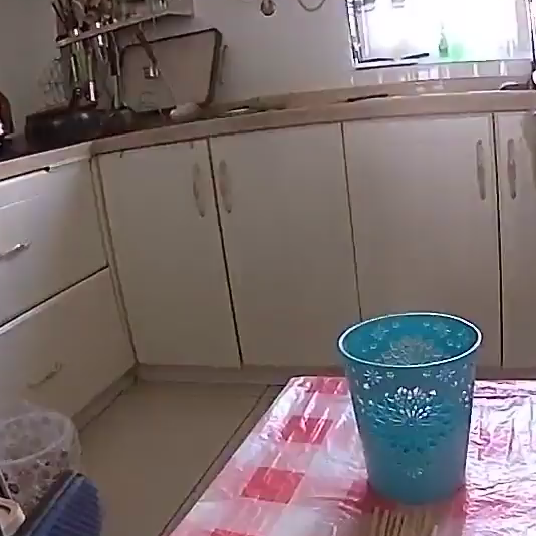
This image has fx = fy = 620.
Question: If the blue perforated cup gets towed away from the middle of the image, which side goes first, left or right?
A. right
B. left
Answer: A. right

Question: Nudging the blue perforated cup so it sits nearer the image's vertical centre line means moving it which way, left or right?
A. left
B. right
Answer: A. left

